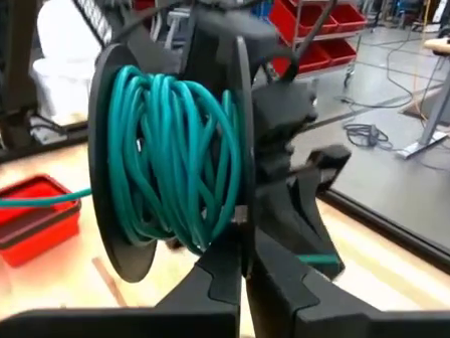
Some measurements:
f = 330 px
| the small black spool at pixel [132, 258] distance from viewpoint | 4.3 in. |
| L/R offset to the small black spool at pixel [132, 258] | Left by 1.5 in. |
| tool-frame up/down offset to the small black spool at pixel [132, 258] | Down by 0.3 in. |
